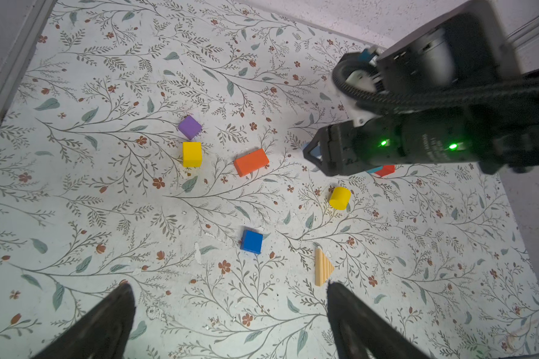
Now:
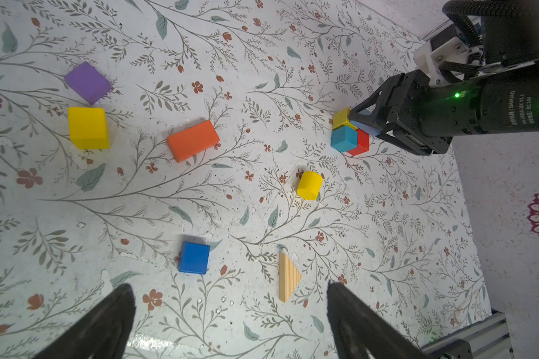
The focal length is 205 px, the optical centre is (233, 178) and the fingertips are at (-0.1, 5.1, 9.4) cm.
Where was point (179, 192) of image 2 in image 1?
[241, 197]
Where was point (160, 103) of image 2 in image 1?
[229, 138]
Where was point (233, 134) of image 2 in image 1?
[278, 158]
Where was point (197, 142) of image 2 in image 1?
[253, 163]
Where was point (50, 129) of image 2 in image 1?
[169, 155]
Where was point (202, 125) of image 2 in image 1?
[257, 151]
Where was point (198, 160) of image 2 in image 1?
[253, 176]
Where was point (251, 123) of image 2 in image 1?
[291, 150]
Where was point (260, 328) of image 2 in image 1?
[300, 304]
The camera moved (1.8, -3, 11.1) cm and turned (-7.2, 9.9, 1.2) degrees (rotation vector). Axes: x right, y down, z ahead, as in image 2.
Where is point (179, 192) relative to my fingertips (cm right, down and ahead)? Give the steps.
In image 1: (241, 197)
Lens distortion: small
Without the rotation = (241, 197) rotated by (7.2, -9.9, -1.2) degrees = (206, 171)
Parallax in x = 206 - 179 = 27 px
Pixels from centre = 206 - 233 = -27 px
Depth = (focal length * move right - pixels from centre * move ahead) / parallax = (205 * 1.8 - (-27) * 11.1) / 27 = (369 - (-299.7)) / 27 = 668.7 / 27 = 24.8 cm
Right of the camera = (x - centre x) * depth / focal length = (179 - 233) * 24.8 / 205 = -6.5 cm
Down from the camera = (y - centre y) * depth / focal length = (192 - 178) * 24.8 / 205 = 1.7 cm
Offset = (right, down, depth) - fingertips = (-6.5, 1.7, 24.8) - (-0.1, 5.1, 9.4) = (-6.4, -3.4, 15.4) cm
Between the fingers? no
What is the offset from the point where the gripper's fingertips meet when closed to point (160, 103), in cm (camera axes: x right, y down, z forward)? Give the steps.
In image 1: (229, 138)
Lens distortion: small
Without the rotation = (229, 138) rotated by (7.2, -9.9, -1.2) degrees = (191, 110)
Parallax in x = 191 - 160 = 31 px
Pixels from centre = 191 - 233 = -42 px
Depth = (focal length * move right - pixels from centre * move ahead) / parallax = (205 * 1.8 - (-42) * 11.1) / 31 = (369 - (-466.2)) / 31 = 835.2 / 31 = 26.9 cm
Right of the camera ~ -9.6 cm
Down from the camera ~ -9.2 cm
Offset = (right, down, depth) - fingertips = (-9.6, -9.2, 26.9) - (-0.1, 5.1, 9.4) = (-9.5, -14.3, 17.5) cm
Between the fingers? no
